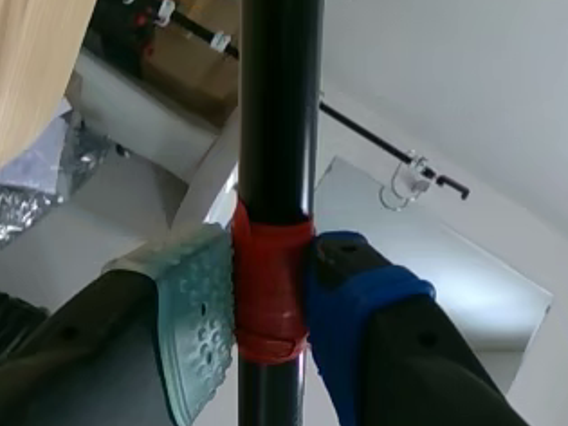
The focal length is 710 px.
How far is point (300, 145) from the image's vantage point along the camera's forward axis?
112mm

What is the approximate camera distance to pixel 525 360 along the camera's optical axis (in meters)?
2.406

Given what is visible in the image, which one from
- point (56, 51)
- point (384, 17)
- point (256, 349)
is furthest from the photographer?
point (384, 17)

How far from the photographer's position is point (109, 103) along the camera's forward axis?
7.075ft

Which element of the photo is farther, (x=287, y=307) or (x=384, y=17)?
(x=384, y=17)

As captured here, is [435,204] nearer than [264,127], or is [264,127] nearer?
[264,127]

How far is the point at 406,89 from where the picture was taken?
7.269 ft

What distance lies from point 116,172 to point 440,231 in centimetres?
114.6

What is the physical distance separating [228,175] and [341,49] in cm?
55.0

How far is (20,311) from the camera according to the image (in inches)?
78.51

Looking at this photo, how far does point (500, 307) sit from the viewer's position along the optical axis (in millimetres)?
2505

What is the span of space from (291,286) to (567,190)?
229.1 centimetres

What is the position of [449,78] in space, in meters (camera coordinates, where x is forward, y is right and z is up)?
(2.029, 0.482, 0.389)

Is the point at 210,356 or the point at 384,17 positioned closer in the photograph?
the point at 210,356

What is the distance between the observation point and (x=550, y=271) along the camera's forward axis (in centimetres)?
248.5

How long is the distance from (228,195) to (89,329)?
2.020 metres

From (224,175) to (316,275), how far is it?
6.397 ft

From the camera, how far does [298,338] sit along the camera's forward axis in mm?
124

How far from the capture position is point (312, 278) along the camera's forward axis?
0.384ft

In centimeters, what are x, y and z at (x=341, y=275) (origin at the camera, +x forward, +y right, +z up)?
(10.5, 0.9, -0.9)

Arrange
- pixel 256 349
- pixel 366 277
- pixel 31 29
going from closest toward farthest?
pixel 366 277 → pixel 256 349 → pixel 31 29

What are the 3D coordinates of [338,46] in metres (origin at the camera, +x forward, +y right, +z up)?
(2.194, 0.170, 0.515)
